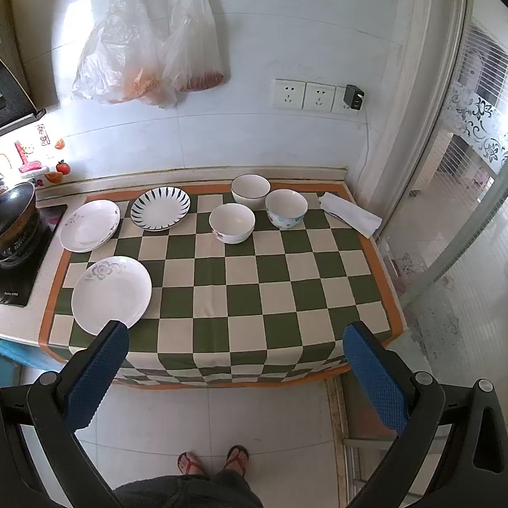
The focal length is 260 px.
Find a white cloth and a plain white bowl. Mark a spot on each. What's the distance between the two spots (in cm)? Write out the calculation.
White cloth: at (357, 216), depth ≈ 70.0 cm
Plain white bowl: at (231, 220), depth ≈ 69.5 cm
Offset in the image plane ≈ 37.0 cm
Depth offset = 70.0 - 69.5 = 0.5 cm
Total distance = √(offset in the image plane² + depth offset²) = √(37.0² + 0.5²) = 37.0 cm
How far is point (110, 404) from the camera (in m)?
1.024
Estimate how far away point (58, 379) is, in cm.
6.2
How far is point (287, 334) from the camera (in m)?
0.520
